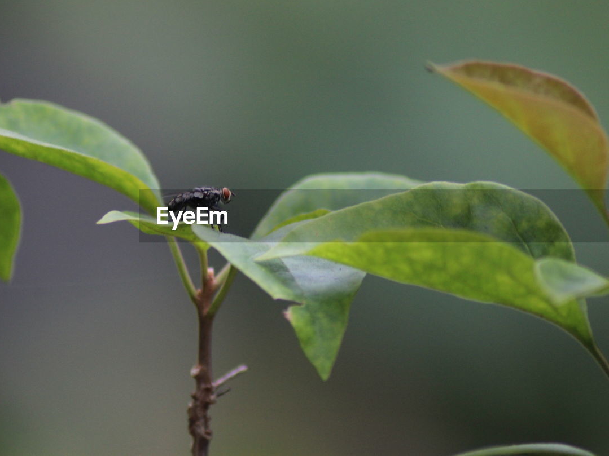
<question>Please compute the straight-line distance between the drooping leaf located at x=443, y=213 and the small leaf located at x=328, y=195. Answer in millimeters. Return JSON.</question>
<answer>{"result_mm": 27}</answer>
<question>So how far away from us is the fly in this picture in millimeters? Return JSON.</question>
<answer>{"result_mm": 134}</answer>
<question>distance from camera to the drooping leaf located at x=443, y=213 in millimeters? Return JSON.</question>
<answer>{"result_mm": 104}</answer>
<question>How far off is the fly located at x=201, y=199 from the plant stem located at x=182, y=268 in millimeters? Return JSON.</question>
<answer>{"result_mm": 19}</answer>
